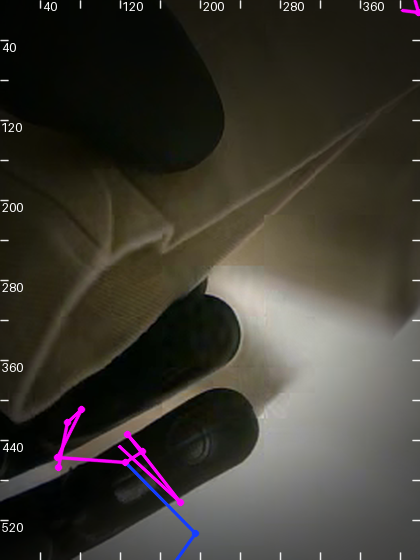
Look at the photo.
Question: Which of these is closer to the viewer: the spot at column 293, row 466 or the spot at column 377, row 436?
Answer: The spot at column 377, row 436

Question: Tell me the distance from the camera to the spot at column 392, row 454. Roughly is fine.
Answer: About 31 centimetres

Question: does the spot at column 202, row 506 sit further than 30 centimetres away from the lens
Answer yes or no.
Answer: Yes

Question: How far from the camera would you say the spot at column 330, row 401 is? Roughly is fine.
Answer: About 31 centimetres

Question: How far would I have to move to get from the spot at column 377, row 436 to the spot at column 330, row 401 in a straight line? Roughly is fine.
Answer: About 3 centimetres

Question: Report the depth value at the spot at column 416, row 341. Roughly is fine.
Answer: About 26 centimetres

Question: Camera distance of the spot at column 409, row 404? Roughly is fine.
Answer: About 28 centimetres

